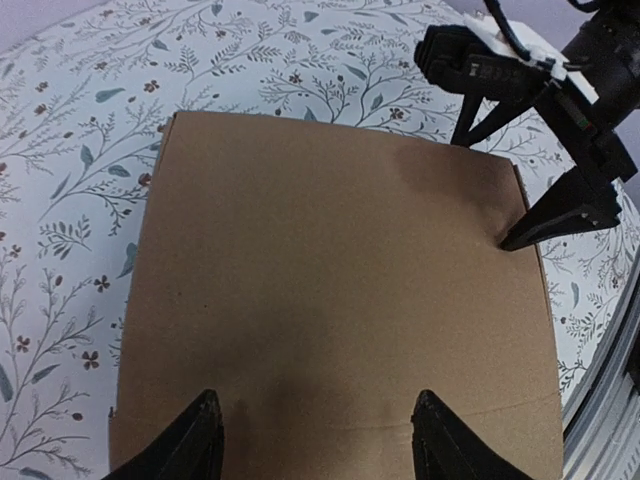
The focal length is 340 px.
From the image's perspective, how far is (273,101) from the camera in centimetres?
29.7

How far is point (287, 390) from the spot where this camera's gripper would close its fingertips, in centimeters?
5.5

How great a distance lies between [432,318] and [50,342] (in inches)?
9.93

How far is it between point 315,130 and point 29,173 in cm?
25.6

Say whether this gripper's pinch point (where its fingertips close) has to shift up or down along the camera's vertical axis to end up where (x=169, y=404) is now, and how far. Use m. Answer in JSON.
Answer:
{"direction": "down", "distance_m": 0.022}

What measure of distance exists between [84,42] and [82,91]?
9.8 centimetres

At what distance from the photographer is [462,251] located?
0.191 m

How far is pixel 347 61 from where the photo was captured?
1.114 ft

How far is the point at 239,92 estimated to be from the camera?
0.295 metres

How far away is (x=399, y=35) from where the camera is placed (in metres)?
0.384

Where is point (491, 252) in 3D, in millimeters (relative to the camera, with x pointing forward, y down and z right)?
(195, 11, 109)

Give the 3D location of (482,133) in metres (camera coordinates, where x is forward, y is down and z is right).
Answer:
(0.238, -0.079, 0.129)

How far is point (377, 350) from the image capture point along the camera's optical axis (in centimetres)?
15.8

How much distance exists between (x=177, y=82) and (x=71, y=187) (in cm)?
14.1

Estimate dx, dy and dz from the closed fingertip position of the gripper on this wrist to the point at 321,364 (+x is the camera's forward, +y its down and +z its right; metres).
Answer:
(0.058, 0.008, 0.002)

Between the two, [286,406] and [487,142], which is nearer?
[286,406]

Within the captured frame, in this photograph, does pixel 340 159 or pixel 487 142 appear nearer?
pixel 340 159

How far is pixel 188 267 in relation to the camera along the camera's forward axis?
157 mm

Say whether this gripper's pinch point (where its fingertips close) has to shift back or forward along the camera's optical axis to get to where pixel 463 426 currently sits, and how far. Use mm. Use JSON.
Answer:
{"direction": "back", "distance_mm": 23}

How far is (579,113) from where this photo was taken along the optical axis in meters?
0.135

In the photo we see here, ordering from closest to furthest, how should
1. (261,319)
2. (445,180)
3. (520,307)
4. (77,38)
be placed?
(261,319), (520,307), (445,180), (77,38)

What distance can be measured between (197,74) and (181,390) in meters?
0.286

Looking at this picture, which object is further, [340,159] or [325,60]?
[325,60]

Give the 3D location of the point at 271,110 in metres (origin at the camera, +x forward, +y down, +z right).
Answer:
(0.292, -0.112, -0.041)

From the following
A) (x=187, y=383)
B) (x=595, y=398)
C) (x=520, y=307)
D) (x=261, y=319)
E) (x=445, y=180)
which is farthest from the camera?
(x=595, y=398)

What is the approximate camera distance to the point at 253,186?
184mm

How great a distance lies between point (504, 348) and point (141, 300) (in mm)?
195
